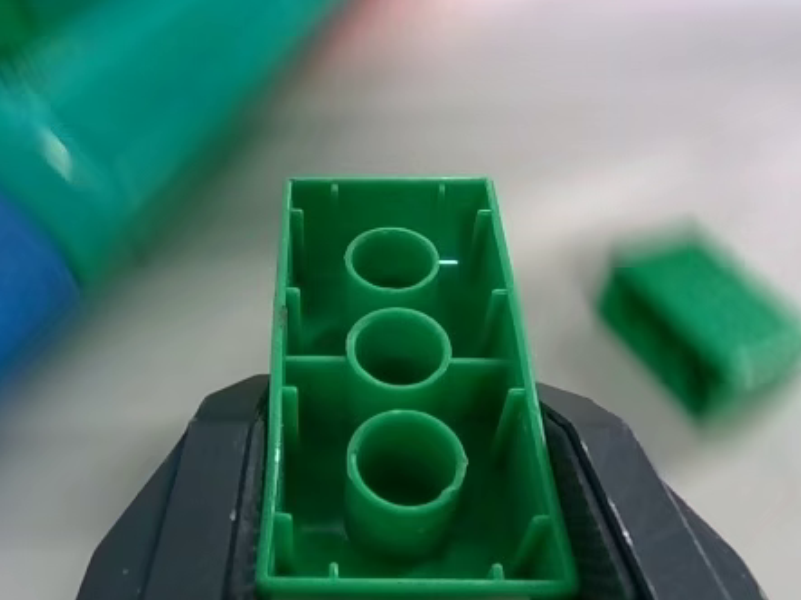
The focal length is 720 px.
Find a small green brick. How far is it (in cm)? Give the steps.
Location: (711, 331)
Edge pixels: (636, 248), (770, 389)
Span in the image = sqrt((770 - 636)^2 + (389 - 248)^2) = 195 px
True span ≈ 3.5 cm
Depth = focal length * true span / span in the image = 720 * 3.5 / 195 = 12.9 cm
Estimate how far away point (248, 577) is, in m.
0.065
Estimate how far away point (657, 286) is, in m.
0.130
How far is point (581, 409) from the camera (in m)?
0.077
